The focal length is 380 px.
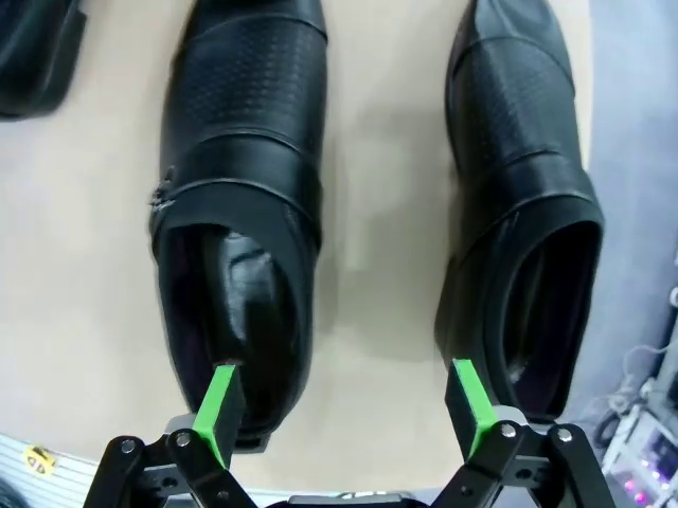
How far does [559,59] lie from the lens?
6.98 inches

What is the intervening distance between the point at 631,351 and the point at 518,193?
187.1cm

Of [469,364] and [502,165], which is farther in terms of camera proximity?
[502,165]

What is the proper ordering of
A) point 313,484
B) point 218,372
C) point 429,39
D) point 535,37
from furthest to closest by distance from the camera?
point 313,484, point 429,39, point 535,37, point 218,372

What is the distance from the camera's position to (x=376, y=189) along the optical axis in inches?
8.89

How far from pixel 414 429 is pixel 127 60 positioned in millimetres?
332

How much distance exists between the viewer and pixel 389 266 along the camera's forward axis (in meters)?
0.24

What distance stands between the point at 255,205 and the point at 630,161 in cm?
162.6

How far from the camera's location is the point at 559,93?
0.17 meters

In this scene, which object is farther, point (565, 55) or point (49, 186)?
point (49, 186)

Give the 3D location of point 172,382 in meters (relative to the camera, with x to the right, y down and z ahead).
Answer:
(-0.121, 0.088, 0.253)

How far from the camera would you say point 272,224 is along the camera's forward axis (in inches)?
5.40

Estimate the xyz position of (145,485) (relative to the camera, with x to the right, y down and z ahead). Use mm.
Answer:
(-52, 60, 82)

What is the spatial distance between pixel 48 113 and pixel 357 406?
12.03 inches

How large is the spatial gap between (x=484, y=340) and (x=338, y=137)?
13.8cm

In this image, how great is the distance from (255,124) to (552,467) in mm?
160

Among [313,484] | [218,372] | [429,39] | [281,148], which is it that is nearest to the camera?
[218,372]

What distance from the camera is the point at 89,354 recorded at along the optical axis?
0.24 meters

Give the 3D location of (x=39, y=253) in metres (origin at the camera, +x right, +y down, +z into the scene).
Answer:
(-0.217, -0.006, 0.220)

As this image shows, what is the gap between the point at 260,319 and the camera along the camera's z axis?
0.15m

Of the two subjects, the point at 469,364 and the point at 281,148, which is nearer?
the point at 469,364

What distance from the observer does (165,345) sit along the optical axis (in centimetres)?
24.4

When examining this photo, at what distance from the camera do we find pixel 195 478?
0.259 feet
